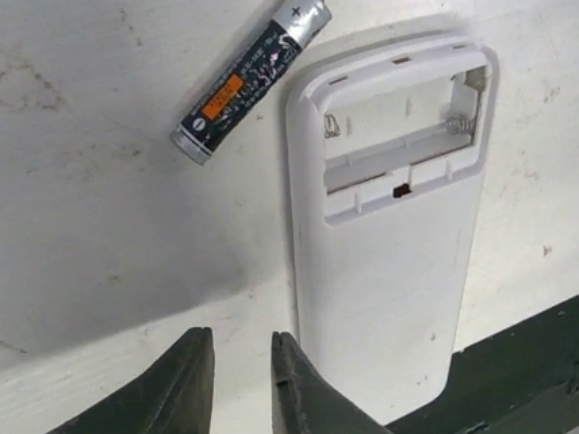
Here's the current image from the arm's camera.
**Question:** Looking from the camera, on which side of the remote control would you fail to find the dark battery at pixel (249, 73), left or right?
**Answer:** right

**Question:** Suppose the remote control slid a tiny bit left within the picture. Would its on-screen distance from the dark battery at pixel (249, 73) grow?
**Answer:** no

